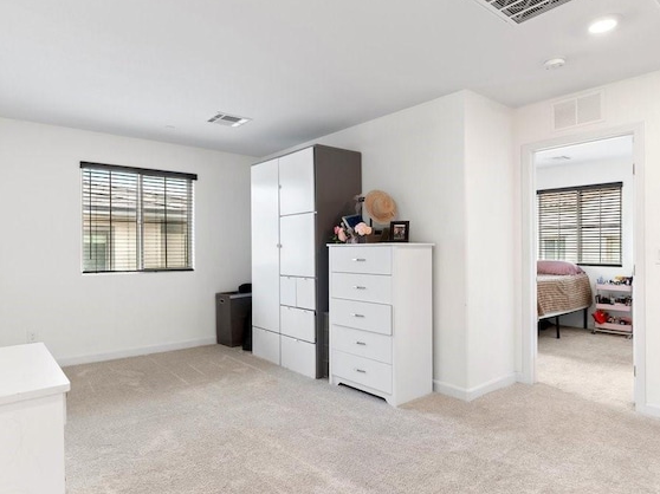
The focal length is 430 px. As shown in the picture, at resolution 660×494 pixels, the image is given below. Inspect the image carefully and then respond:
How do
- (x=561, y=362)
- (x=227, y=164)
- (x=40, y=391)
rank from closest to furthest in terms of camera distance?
(x=40, y=391), (x=561, y=362), (x=227, y=164)

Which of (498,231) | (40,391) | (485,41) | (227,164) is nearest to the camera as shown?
(40,391)

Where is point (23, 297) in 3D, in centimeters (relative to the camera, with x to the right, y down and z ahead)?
(-297, 49, 424)

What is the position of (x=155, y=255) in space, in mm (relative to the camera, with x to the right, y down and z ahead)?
(-2034, 104, 5089)

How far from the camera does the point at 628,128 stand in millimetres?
3123

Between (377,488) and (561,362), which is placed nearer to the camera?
(377,488)

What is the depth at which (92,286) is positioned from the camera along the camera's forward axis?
4.62 metres

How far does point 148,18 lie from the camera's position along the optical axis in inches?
92.5

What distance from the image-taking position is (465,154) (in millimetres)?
3389

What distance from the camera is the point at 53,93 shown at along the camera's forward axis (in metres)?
3.50

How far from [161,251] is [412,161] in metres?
3.12

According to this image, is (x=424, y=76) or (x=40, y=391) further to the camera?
(x=424, y=76)

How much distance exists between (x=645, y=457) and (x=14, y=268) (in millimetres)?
5196

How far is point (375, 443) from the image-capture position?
8.51 feet

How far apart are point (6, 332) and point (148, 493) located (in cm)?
304

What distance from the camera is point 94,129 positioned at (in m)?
4.55

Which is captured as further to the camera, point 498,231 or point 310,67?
point 498,231

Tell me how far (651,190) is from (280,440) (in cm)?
303

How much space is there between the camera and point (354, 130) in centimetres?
443

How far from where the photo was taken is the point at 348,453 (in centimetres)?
248

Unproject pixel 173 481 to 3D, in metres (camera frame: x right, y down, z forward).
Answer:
(-0.79, 1.19, 2.20)

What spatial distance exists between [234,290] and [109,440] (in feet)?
10.0

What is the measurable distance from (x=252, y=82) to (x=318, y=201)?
1.22 meters
